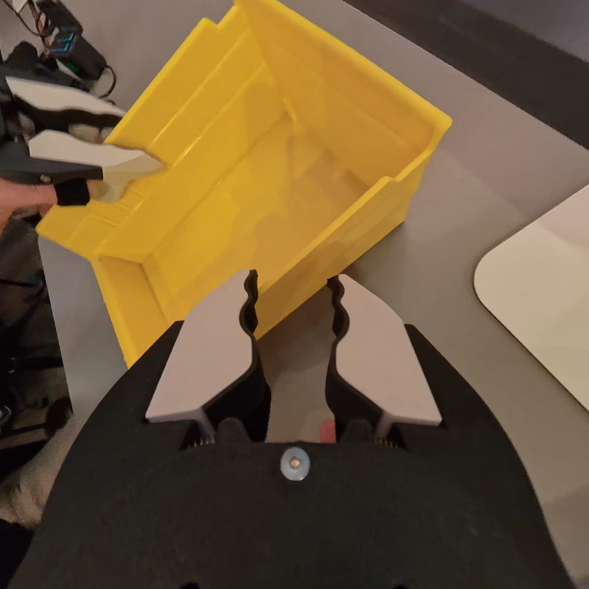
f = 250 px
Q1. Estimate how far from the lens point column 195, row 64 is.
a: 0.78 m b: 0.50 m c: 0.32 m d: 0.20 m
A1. d: 0.20 m

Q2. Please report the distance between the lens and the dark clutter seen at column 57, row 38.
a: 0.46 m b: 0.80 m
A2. a: 0.46 m

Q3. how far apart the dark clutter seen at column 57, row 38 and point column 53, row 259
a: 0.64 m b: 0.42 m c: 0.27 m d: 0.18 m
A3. b: 0.42 m

